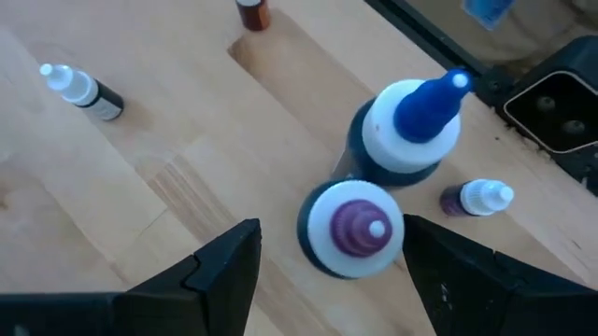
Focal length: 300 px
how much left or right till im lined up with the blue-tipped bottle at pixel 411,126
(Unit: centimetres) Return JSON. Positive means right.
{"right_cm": 1.7}
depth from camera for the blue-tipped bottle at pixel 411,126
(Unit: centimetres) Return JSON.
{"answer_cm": 7.4}
